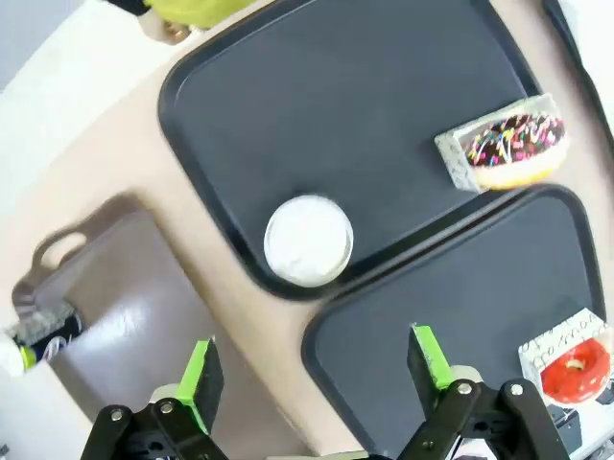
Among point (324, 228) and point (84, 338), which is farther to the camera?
point (84, 338)

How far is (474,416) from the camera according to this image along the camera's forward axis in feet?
0.26

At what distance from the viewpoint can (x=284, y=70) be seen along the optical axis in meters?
0.29

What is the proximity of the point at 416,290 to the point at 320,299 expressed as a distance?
0.09 metres

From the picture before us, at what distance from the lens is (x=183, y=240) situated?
328 millimetres

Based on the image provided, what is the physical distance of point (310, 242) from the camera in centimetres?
20.0

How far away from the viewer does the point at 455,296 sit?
0.32 metres

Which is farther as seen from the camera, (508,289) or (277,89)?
(508,289)

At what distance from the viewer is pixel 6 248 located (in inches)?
13.80

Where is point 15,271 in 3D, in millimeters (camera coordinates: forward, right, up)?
(356, -400, -51)

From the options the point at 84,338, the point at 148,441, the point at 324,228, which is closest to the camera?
the point at 148,441

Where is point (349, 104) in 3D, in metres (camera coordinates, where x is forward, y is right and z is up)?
(0.290, 0.038, 0.114)

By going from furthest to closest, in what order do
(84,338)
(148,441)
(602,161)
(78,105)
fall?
(78,105) > (84,338) > (602,161) > (148,441)

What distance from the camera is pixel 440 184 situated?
0.30 metres

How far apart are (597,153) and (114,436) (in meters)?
0.45

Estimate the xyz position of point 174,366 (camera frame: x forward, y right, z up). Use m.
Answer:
(0.358, -0.151, -0.150)

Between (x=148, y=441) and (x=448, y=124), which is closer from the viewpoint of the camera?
(x=148, y=441)

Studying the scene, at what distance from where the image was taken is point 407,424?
0.36 meters

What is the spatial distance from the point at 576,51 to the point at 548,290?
0.26 m

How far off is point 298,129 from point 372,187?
8.3 centimetres

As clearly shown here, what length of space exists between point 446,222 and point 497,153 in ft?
0.33

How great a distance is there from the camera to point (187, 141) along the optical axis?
306mm

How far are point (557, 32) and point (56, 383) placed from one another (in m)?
0.80
